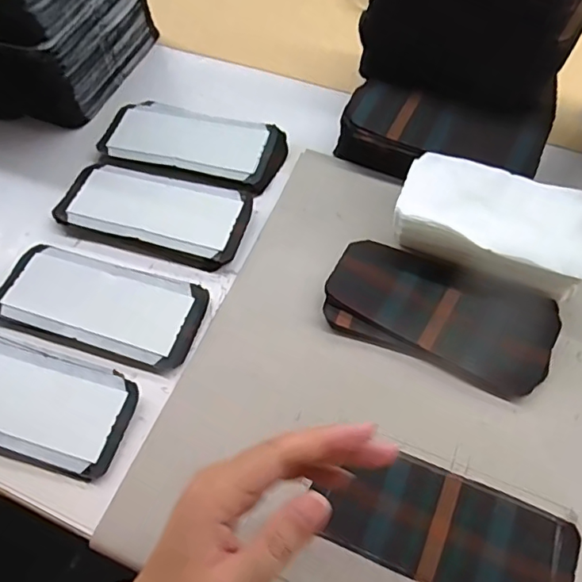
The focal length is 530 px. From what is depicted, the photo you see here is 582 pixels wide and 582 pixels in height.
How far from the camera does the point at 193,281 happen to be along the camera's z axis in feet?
1.42

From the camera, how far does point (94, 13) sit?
1.636 feet

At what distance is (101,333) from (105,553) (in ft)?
0.50

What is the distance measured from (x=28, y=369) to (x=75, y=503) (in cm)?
10.7

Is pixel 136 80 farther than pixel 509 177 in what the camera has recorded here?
Yes

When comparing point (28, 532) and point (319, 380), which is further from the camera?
point (28, 532)

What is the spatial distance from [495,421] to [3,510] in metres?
1.06

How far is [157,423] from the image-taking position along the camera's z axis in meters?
0.38

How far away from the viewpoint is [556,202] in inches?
15.48

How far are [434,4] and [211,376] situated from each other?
13.71 inches

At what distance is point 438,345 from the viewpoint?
1.286 feet

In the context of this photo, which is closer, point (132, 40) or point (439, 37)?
point (439, 37)

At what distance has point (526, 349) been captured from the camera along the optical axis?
383 millimetres

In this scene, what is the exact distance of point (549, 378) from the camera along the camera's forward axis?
1.256 feet

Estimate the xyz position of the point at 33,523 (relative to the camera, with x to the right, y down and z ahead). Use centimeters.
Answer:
(-52.8, 47.7, 108.5)

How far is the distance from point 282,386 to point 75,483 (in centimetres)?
15.6

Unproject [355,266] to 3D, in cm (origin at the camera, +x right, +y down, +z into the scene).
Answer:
(5.2, -2.0, 42.6)

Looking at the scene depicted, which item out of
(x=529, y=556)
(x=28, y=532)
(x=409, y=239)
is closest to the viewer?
(x=529, y=556)

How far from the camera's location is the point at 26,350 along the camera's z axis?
40.2 centimetres

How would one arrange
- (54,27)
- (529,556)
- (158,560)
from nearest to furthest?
(158,560) < (529,556) < (54,27)

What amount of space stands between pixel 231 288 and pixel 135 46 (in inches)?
12.47

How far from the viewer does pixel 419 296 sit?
40.9 cm

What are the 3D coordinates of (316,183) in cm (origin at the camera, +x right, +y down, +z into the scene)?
(2.4, -9.8, 48.3)
